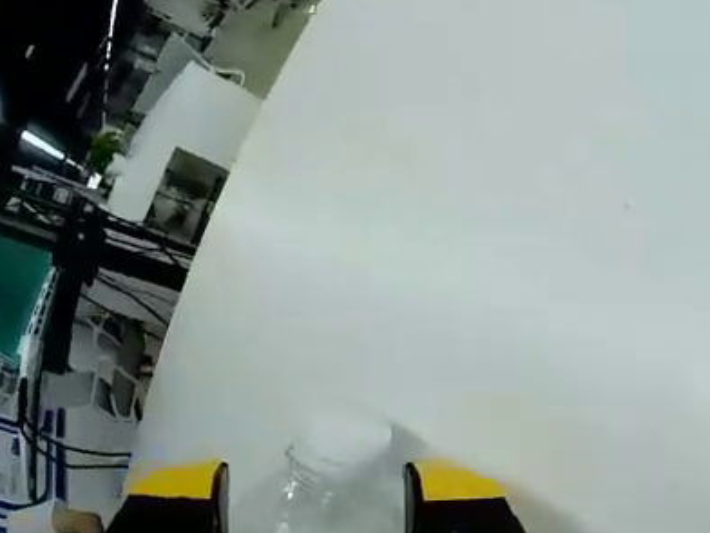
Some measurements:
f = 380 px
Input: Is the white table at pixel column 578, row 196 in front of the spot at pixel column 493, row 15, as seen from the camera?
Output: Yes
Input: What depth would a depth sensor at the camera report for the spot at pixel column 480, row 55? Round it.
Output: The camera depth at the spot at pixel column 480, row 55 is 17 cm.
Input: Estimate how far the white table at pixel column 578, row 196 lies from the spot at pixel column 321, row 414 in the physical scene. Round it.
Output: The white table at pixel column 578, row 196 lies at a distance from the spot at pixel column 321, row 414 of about 14 cm.
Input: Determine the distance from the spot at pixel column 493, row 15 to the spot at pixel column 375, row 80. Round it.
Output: In the real scene, the spot at pixel column 493, row 15 and the spot at pixel column 375, row 80 are separated by 9 cm, point to point.
